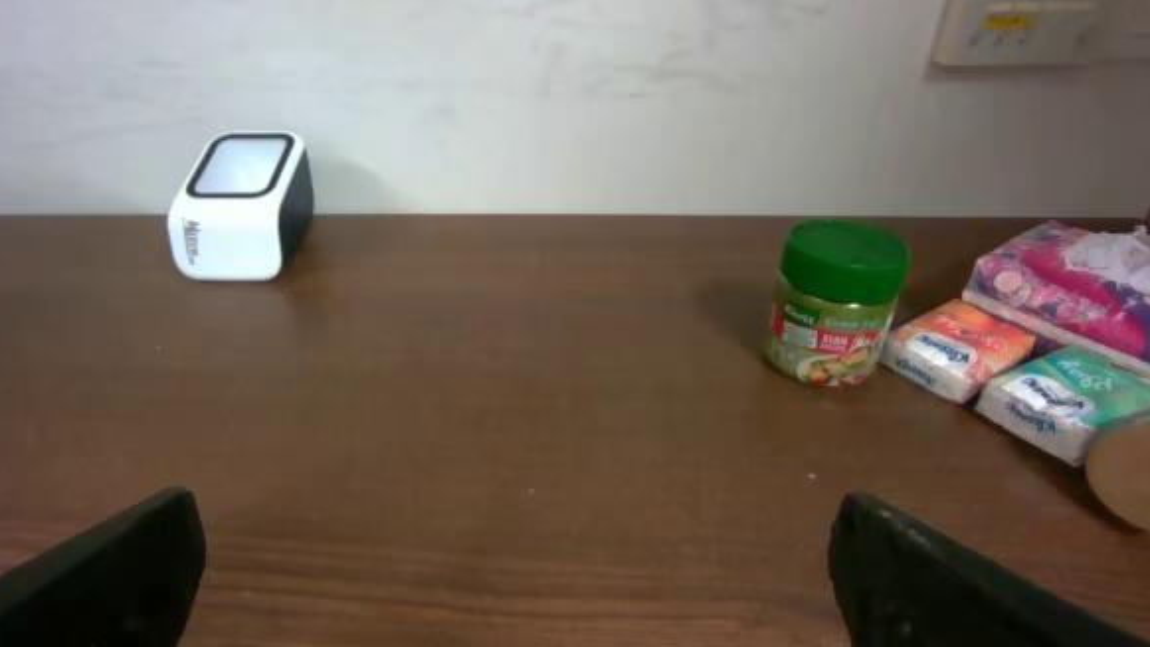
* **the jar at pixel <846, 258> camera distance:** 35.3 centimetres
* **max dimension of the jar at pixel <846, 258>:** 9.9 centimetres
